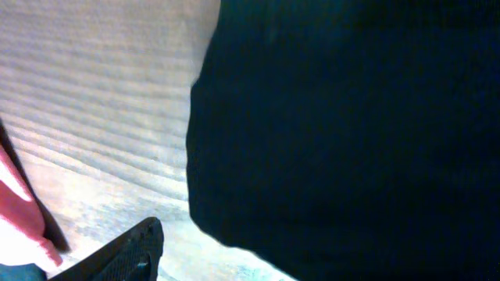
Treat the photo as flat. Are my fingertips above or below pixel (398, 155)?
below

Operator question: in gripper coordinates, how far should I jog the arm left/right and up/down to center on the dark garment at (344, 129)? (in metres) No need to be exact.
right by 0.03m, up by 0.04m

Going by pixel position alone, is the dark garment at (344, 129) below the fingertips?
no

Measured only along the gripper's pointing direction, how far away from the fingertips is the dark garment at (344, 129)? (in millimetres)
7mm

